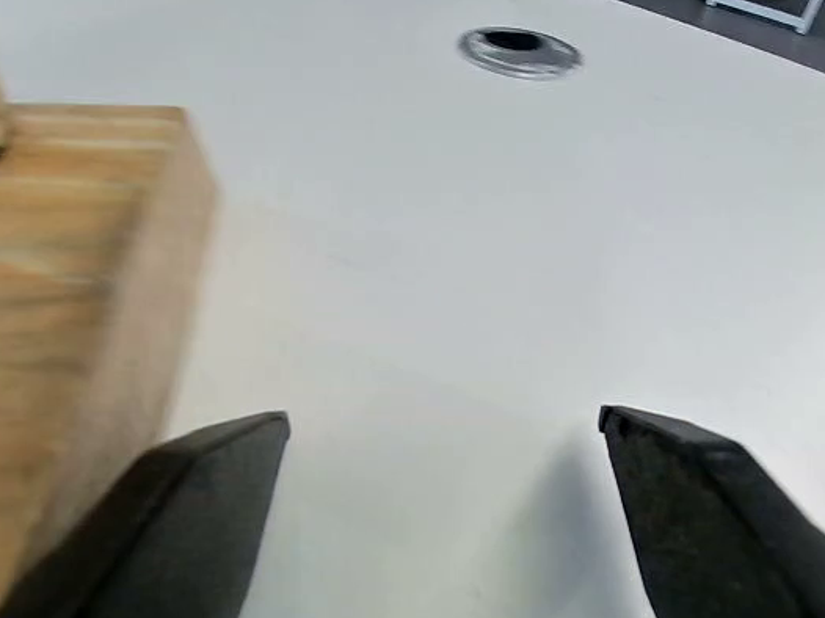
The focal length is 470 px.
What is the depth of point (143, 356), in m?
0.10
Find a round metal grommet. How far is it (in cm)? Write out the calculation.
Location: (513, 52)
Edge pixels: (460, 40), (577, 66)
Size in the image = sqrt((577 - 460)**2 + (66 - 40)**2) = 120 px
Actual size ~ 6.2 cm
Distance = focal length * actual size / size in the image = 470 * 6.2 / 120 = 24.3 cm
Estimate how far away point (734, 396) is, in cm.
12.6
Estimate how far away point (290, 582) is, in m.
0.09
